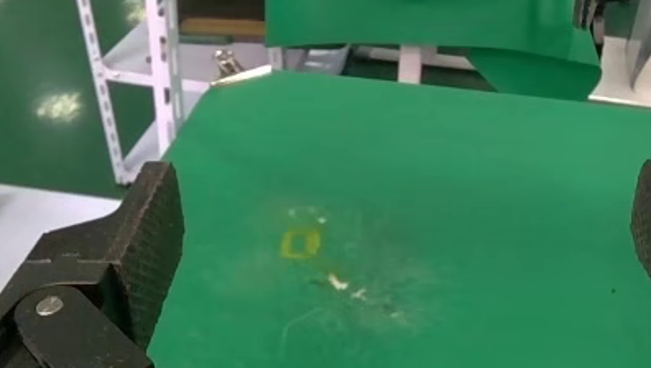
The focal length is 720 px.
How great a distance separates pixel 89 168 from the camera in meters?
1.983

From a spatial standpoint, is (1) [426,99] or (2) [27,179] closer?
(1) [426,99]

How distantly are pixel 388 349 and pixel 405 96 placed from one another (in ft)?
1.186

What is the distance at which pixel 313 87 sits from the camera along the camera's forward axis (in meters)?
0.814

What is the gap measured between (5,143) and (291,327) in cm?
177.9

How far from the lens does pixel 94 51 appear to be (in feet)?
5.928

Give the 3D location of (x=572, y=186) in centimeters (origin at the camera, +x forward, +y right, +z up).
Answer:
(67.8, 23.8, -0.2)

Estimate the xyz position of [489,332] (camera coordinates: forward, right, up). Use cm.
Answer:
(53.6, 12.2, -11.0)

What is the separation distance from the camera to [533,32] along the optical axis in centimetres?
119.7

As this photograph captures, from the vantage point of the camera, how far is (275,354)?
20.26 inches

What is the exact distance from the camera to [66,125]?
2134mm

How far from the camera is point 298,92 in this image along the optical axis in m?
0.804

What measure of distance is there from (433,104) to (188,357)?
0.413m

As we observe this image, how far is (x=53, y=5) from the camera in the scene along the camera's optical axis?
274.2cm

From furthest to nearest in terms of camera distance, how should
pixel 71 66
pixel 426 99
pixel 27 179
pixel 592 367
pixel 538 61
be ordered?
pixel 71 66 > pixel 27 179 > pixel 538 61 > pixel 426 99 > pixel 592 367

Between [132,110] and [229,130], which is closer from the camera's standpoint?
[229,130]

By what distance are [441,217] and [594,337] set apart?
0.546 ft

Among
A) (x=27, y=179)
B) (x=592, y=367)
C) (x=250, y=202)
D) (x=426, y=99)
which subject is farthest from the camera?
(x=27, y=179)

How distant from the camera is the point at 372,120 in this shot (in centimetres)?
76.1

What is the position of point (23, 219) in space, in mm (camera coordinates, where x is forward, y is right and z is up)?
(804, -331, -38)

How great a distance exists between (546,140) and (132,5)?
2.257 m

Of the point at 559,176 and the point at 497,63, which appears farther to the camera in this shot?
the point at 497,63

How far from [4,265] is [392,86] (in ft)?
1.494
